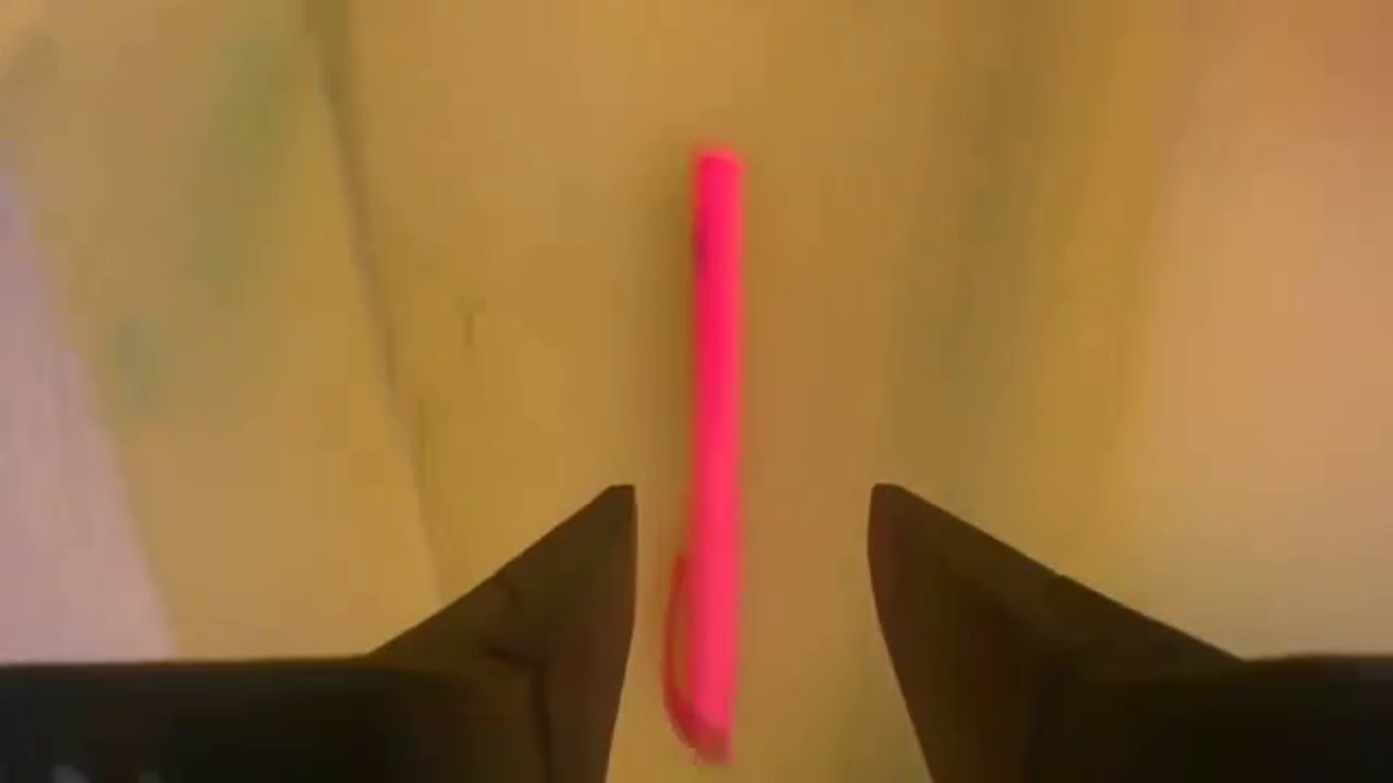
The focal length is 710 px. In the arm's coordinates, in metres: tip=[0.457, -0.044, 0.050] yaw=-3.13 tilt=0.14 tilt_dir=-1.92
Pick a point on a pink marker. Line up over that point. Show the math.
Pink marker: at (715, 414)
Spot straight below the gripper: (729, 431)
Error right in the picture ≈ -0.003 m
Error up in the picture ≈ 0.004 m
Picture right, in the arm's axes = (cos(yaw), sin(yaw)) = (cos(-3.13), sin(-3.13)) = (-1.000, -0.012)
Picture up, in the arm's axes = (-sin(yaw), cos(yaw)) = (0.012, -1.000)
Move = error right × picture right + error up × picture up = -0.003 × (-1.000, -0.012) + 0.004 × (0.012, -1.000) = (0.003, -0.004) m
Goal = tip + move = (0.457, -0.044) + (0.003, -0.004) = (0.460, -0.048) m
Length of the move = √(0.003² + (-0.004)²) = 0.005 m
Lined up already (within 0.02 m)? 0.005 < 0.02, so yes
